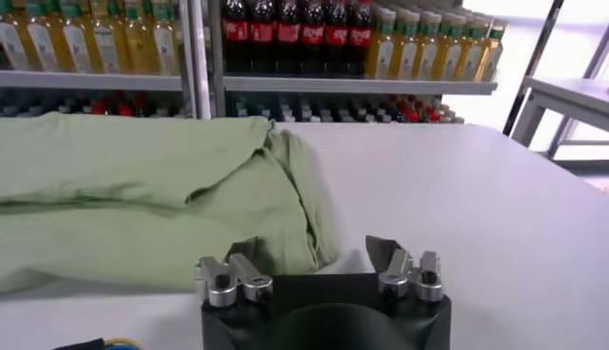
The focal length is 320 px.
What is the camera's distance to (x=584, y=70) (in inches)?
70.15

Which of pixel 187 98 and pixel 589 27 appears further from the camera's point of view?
pixel 589 27

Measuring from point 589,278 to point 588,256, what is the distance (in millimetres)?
29

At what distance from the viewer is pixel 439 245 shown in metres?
0.244

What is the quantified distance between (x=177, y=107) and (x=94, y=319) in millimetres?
1030

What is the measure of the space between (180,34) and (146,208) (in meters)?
0.647

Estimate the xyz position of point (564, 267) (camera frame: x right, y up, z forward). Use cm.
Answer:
(19.2, -6.6, 23.4)

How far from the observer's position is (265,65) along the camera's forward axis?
0.914 metres

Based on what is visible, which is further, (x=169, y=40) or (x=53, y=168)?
(x=169, y=40)

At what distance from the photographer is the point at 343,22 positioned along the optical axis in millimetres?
885

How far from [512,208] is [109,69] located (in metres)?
0.969

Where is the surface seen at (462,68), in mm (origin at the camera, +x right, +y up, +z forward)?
(493, 354, 999)

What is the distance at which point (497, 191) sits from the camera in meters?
0.319

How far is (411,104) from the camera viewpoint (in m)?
1.189

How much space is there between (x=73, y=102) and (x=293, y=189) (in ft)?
3.632

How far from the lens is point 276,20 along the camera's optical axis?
87.0 cm

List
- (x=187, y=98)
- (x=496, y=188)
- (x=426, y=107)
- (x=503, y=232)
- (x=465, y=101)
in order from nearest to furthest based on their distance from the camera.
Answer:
(x=503, y=232)
(x=496, y=188)
(x=187, y=98)
(x=426, y=107)
(x=465, y=101)

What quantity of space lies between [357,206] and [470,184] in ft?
0.451

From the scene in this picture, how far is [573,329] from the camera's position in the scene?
0.189 meters

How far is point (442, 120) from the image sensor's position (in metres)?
1.114

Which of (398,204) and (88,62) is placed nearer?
(398,204)

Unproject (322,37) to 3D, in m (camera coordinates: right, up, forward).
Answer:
(0.039, 0.403, 0.896)

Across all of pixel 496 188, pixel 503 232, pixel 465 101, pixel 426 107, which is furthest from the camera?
pixel 465 101
